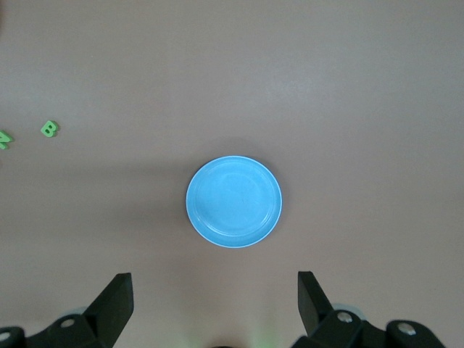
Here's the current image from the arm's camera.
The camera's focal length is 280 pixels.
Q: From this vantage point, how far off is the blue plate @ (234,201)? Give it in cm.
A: 59.5
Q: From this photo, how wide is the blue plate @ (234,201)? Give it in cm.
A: 19.8
